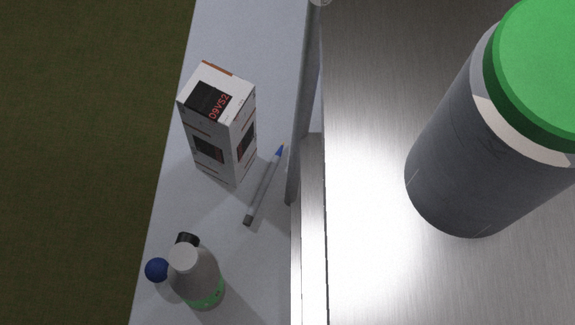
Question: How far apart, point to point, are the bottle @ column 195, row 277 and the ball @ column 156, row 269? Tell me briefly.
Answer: Looks like 7 inches.

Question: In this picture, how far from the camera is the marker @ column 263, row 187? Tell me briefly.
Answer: 34 inches from the camera.

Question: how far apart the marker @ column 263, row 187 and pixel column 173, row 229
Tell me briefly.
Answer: Straight line: 6 inches.

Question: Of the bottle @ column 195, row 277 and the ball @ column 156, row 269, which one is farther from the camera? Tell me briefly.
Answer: The ball lies farther out.

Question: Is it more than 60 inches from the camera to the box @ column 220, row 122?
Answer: no

